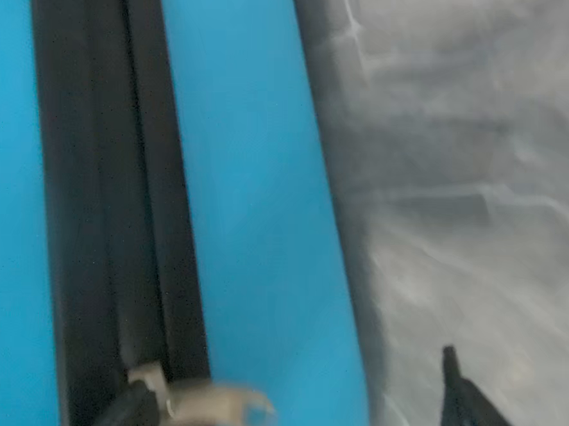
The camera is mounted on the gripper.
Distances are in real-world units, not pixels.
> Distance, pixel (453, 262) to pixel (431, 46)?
About 0.080 metres
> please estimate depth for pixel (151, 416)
About 0.098 metres
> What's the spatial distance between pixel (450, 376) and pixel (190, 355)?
About 0.061 metres
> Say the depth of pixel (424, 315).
About 0.176 metres
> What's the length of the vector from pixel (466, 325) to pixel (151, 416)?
About 0.115 metres
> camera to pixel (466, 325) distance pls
About 0.164 metres
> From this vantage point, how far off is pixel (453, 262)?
About 0.166 metres
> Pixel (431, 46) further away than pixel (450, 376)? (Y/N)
Y
